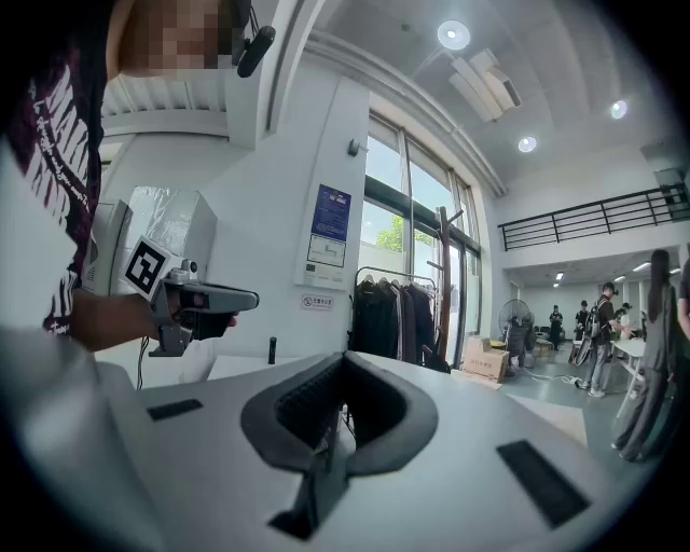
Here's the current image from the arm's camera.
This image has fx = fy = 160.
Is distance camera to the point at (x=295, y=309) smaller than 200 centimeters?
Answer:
Yes.
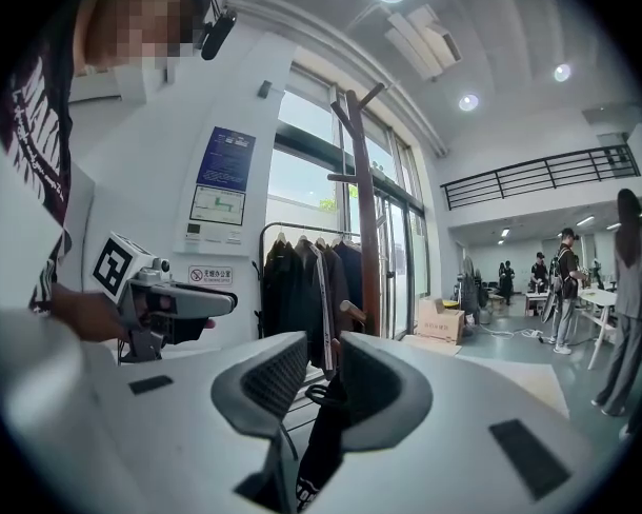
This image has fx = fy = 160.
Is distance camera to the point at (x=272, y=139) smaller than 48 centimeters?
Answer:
No.
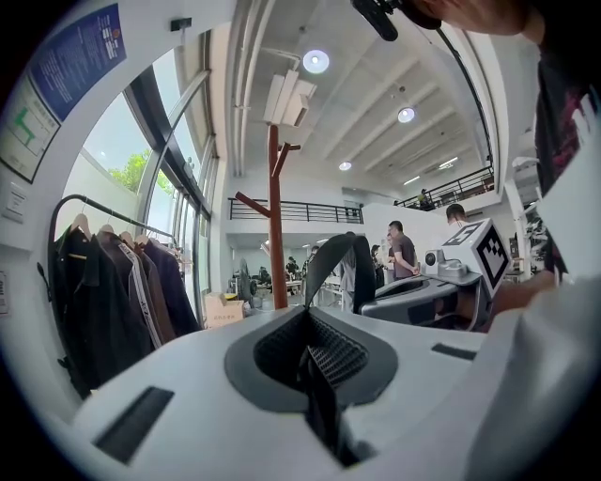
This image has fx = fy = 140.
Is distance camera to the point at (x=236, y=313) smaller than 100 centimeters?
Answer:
No.
